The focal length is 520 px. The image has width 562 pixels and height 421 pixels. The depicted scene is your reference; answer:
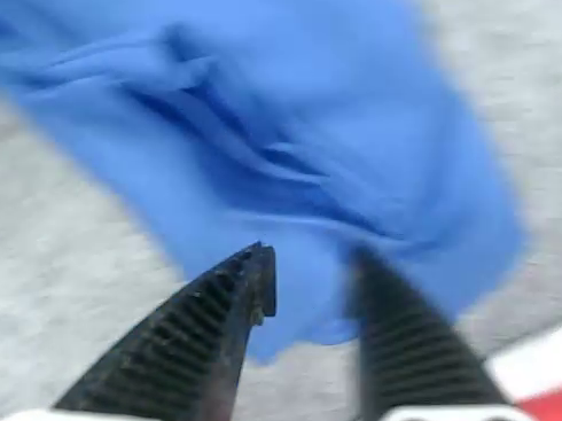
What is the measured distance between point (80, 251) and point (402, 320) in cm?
15.0

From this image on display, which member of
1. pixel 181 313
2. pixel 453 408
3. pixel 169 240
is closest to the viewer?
pixel 453 408

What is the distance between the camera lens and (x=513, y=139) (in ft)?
0.62

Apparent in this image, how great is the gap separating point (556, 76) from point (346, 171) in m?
0.08

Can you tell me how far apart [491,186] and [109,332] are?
16.9cm

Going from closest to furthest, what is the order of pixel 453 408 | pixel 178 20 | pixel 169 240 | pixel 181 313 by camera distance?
pixel 453 408
pixel 181 313
pixel 178 20
pixel 169 240

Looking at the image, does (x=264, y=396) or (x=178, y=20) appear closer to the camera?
(x=178, y=20)

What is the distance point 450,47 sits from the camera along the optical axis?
0.17 m

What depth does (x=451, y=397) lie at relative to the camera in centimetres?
8.3

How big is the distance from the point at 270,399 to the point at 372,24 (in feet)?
0.56

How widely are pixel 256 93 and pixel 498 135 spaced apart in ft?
0.29

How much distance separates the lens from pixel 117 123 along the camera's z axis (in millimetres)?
184

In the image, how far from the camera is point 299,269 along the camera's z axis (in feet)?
0.66

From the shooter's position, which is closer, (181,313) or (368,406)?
(368,406)

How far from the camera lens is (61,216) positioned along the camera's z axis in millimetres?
205

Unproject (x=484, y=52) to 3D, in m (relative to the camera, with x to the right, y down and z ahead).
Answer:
(0.070, -0.054, 0.174)

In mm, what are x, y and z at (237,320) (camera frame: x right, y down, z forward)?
(-9, 23, 110)

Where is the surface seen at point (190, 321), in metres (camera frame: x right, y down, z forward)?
(-0.018, 0.022, 0.105)

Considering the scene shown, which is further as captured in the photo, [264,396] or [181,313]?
[264,396]

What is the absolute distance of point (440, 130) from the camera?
18.6 centimetres

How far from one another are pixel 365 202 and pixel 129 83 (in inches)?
3.67

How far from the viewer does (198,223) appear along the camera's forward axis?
0.647 feet

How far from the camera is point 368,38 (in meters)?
0.17
